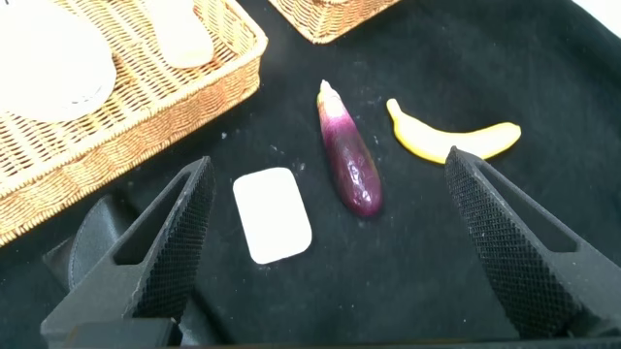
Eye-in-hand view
Mirror this picture across its horizontal midline: is the banana seen at [430, 142] now right or left of centre? right
When the banana seen at [430, 142] is dragged toward the photo's centre, which side of it trails, right or left? right
